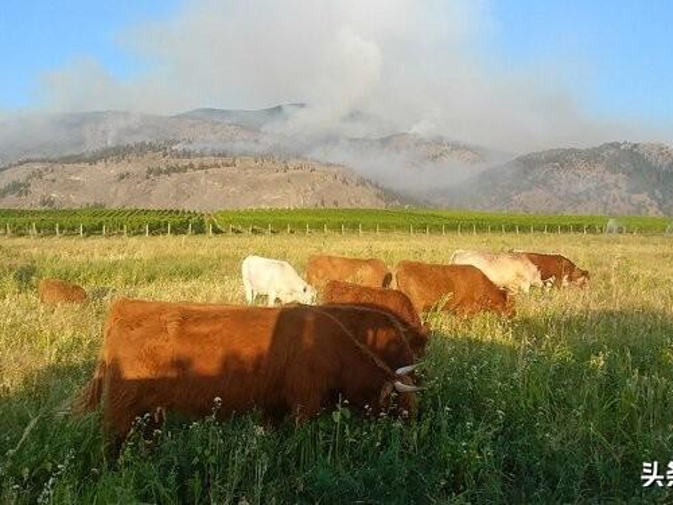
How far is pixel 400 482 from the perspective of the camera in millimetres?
4638

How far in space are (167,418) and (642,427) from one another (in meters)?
4.11

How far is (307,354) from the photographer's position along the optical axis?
18.4 feet

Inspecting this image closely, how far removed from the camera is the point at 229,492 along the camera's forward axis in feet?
15.1

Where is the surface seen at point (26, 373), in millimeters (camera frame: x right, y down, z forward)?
(-3332, 1306, 7184)

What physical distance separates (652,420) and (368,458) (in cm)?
256

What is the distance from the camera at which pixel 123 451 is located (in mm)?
5113

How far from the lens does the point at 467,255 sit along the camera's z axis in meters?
18.4

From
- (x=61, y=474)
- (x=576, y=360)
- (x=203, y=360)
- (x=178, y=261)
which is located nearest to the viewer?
(x=61, y=474)

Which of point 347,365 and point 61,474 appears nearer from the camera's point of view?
point 61,474

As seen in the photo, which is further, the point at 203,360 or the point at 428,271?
the point at 428,271

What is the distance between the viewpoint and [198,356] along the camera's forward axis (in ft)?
18.5

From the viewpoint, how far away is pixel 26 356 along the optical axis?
25.3 ft

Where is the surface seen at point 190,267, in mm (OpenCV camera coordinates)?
(-4357, 446, 19720)

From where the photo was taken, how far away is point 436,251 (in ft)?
99.3

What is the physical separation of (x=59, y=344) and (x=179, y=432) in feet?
12.6

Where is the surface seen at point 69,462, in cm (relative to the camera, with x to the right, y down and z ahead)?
(-201, 158, 501)

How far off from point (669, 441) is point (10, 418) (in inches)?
220

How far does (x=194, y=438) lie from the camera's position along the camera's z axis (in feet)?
16.8

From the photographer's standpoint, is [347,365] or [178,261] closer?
[347,365]

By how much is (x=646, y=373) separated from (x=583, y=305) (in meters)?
5.17

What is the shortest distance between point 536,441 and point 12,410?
458 centimetres

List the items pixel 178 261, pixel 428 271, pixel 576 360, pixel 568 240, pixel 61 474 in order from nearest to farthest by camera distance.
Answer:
pixel 61 474
pixel 576 360
pixel 428 271
pixel 178 261
pixel 568 240
